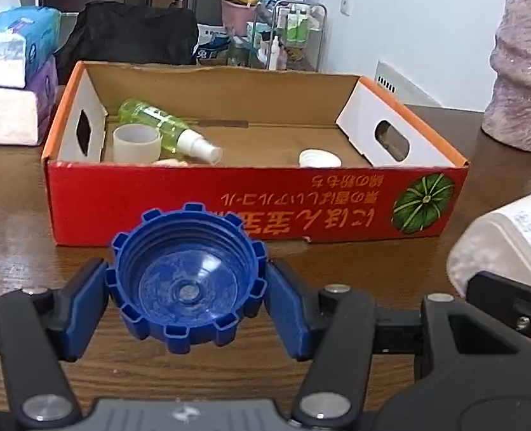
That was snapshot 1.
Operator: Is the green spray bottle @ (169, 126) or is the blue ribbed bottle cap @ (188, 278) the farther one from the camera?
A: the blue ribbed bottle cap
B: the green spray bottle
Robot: B
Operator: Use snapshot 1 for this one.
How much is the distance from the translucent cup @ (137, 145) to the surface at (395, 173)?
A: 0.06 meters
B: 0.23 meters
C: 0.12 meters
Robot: B
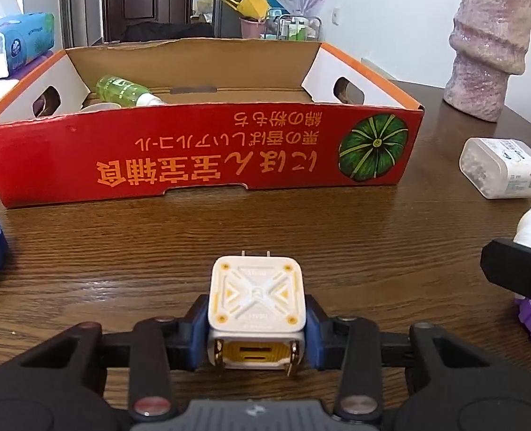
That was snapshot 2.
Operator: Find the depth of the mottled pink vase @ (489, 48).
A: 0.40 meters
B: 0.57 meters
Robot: A
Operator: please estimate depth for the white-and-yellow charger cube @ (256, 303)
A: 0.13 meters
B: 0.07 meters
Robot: A
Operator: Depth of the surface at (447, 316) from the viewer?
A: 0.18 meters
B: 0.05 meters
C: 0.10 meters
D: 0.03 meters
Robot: A
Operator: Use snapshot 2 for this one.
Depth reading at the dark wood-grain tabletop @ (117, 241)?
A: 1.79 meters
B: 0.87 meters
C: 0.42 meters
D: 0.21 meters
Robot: D
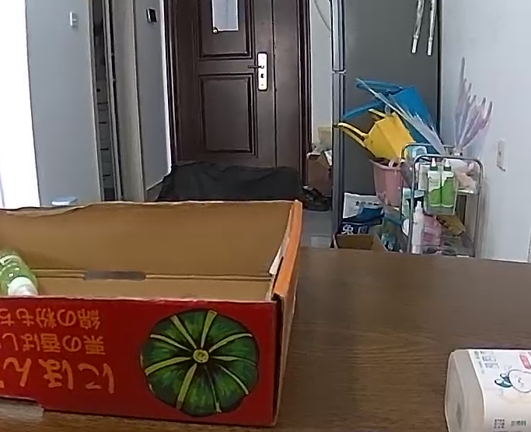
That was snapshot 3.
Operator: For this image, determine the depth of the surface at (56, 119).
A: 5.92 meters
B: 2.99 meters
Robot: B
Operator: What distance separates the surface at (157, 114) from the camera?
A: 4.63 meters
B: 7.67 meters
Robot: A
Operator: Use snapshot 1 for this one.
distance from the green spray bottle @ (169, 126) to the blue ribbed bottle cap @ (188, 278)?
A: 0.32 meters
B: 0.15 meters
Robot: A
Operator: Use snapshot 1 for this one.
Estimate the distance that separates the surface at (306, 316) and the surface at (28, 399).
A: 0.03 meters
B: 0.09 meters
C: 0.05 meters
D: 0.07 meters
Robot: D
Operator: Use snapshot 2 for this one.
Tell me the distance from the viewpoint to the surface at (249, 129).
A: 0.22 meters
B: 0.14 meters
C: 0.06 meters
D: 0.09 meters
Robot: A
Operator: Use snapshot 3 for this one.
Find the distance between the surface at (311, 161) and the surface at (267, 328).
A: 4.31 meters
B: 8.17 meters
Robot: A
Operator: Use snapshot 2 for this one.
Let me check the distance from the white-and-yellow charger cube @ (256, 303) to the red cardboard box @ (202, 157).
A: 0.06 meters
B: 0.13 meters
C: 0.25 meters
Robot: B
